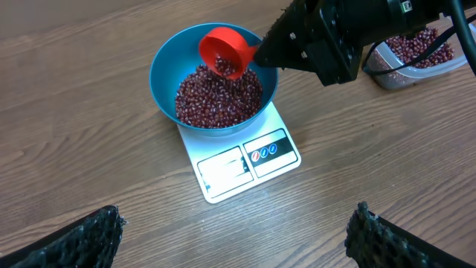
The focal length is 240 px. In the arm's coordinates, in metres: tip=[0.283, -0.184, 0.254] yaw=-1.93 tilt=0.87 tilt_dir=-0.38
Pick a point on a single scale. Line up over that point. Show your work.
Single scale: at (223, 171)
Going straight down, the gripper lands at: (233, 235)
Offset right in the picture ≈ -0.016 m
Offset up in the picture ≈ 0.086 m
Picture right, in the arm's axes = (cos(yaw), sin(yaw)) = (cos(-1.93), sin(-1.93)) = (-0.352, -0.936)
Picture up, in the arm's axes = (-sin(yaw), cos(yaw)) = (0.936, -0.352)
Move = offset right × picture right + offset up × picture up = -0.016 × (-0.352, -0.936) + 0.086 × (0.936, -0.352) = (0.086, -0.015) m
Goal = tip + move = (0.283, -0.184) + (0.086, -0.015) = (0.369, -0.199) m
Distance to move = √(0.086² + (-0.015)²) = 0.087 m
Lined up to begin with (within 0.02 m)? 0.087 ≥ 0.02, so no
